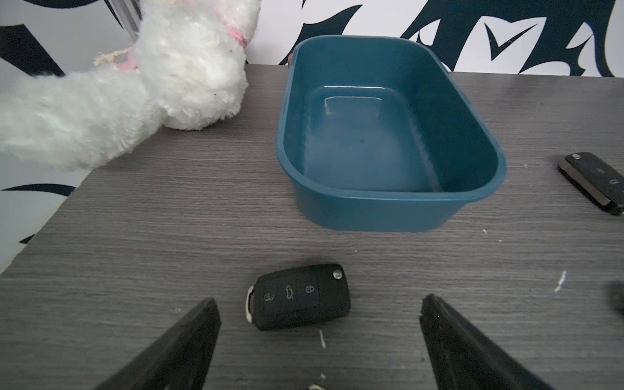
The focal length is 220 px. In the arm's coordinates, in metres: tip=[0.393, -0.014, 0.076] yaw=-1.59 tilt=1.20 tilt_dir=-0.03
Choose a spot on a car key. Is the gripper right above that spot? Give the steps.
Car key: pixel (299, 296)
Spot straight below the gripper: (314, 340)
Gap right in the image ≈ -0.010 m
Gap up in the image ≈ 0.020 m
Image right, in the arm's axes = (cos(yaw), sin(yaw)) = (cos(-1.59), sin(-1.59)) = (-0.019, -1.000)
Image up, in the arm's axes = (-sin(yaw), cos(yaw)) = (1.000, -0.019)
Move = gap right * image right + gap up * image up = -0.010 * (-0.019, -1.000) + 0.020 * (1.000, -0.019) = (0.020, 0.010) m
Goal = tip + move = (0.393, -0.014) + (0.020, 0.010) = (0.413, -0.004) m
Length of the move = sqrt(0.020^2 + 0.010^2) = 0.022 m
Lined up (within 0.02 m)? 0.022 >= 0.02, so no
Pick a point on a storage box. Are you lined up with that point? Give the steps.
Storage box: pixel (378, 209)
Spot straight below the gripper: (314, 340)
Gap right in the image ≈ 0.043 m
Gap up in the image ≈ 0.065 m
Image right, in the arm's axes = (cos(yaw), sin(yaw)) = (cos(-1.59), sin(-1.59)) = (-0.019, -1.000)
Image up, in the arm's axes = (-sin(yaw), cos(yaw)) = (1.000, -0.019)
Move = gap right * image right + gap up * image up = 0.043 * (-0.019, -1.000) + 0.065 * (1.000, -0.019) = (0.064, -0.044) m
Goal = tip + move = (0.393, -0.014) + (0.064, -0.044) = (0.457, -0.058) m
Length of the move = sqrt(0.064^2 + (-0.044)^2) = 0.078 m
Lined up (within 0.02 m)? 0.078 >= 0.02, so no
